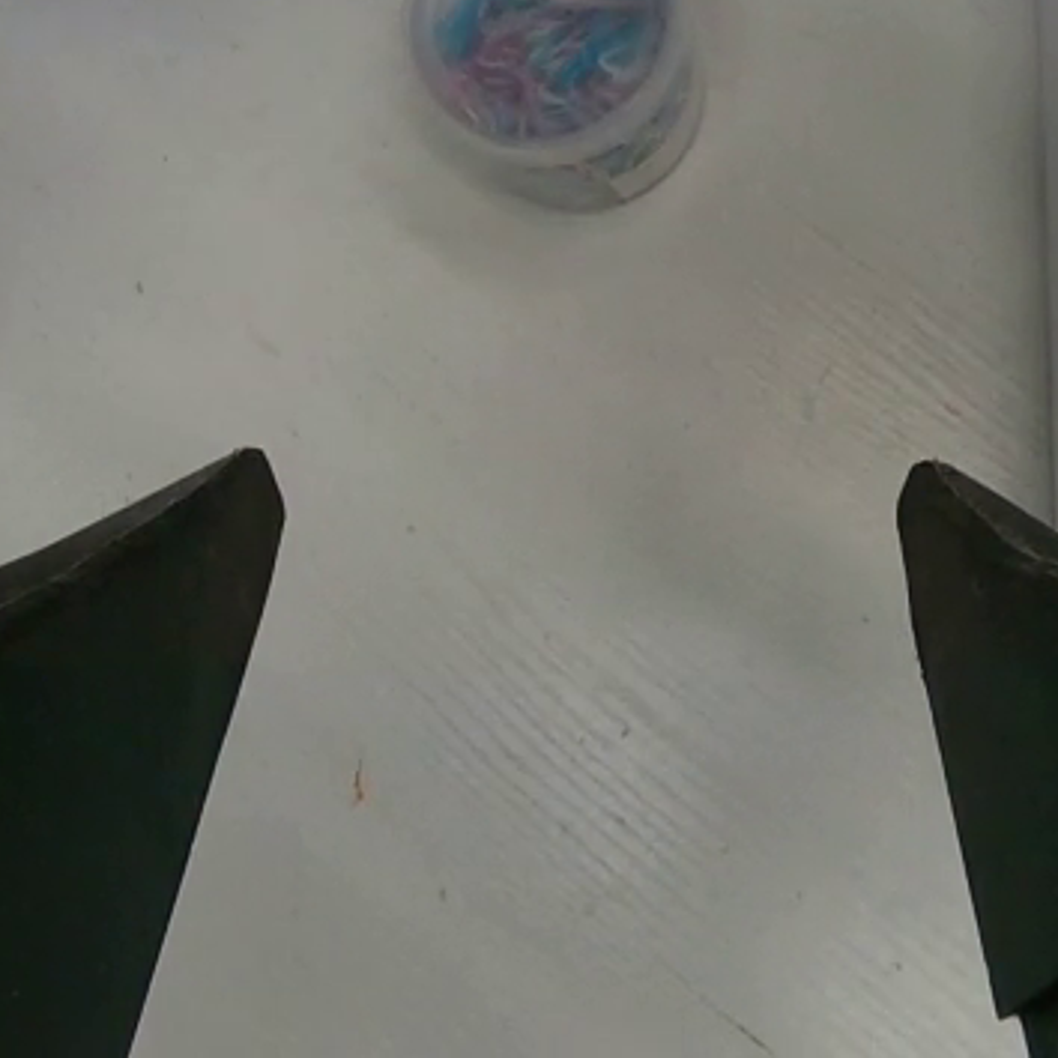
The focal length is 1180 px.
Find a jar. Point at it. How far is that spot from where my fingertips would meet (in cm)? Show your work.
Where the fingertips would meet: pixel (584, 488), depth ≈ 14.9 cm
Jar: pixel (551, 37), depth ≈ 25.1 cm
Forward = object depth - fingertip depth = 25.1 - 14.9 = 10.2 cm
Right of the fingertips ≈ -1.2 cm
Down from the fingertips ≈ -8.5 cm
Distance = sqrt(forward^2 + right^2 + down^2) = sqrt(10.2^2 + (-1.2)^2 + (-8.5)^2) = 13.3 cm
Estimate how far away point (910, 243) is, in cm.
27.8
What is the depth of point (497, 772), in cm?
27.8
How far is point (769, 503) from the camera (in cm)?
27.6
